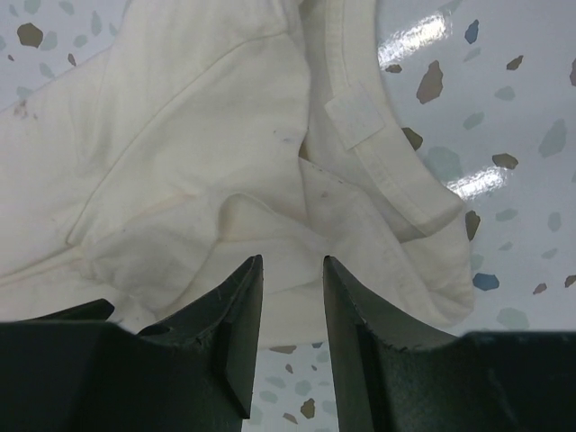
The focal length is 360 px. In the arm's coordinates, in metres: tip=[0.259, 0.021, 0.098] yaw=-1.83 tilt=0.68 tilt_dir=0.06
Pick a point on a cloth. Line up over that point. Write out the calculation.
Cloth: at (153, 171)
Spot straight below the gripper: (325, 220)
Gap right in the picture ≈ -0.121 m
Gap up in the picture ≈ 0.030 m
Picture right, in the arm's axes = (cos(yaw), sin(yaw)) = (cos(-1.83), sin(-1.83)) = (-0.256, -0.967)
Picture up, in the arm's axes = (-sin(yaw), cos(yaw)) = (0.967, -0.256)
Move = gap right × picture right + gap up × picture up = -0.121 × (-0.256, -0.967) + 0.030 × (0.967, -0.256) = (0.060, 0.109) m
New position = tip + move = (0.259, 0.021) + (0.060, 0.109) = (0.319, 0.130) m
Length of the move = √(0.060² + 0.109²) = 0.124 m
Lined up before moving (within 0.02 m)? 0.124 ≥ 0.02, so no
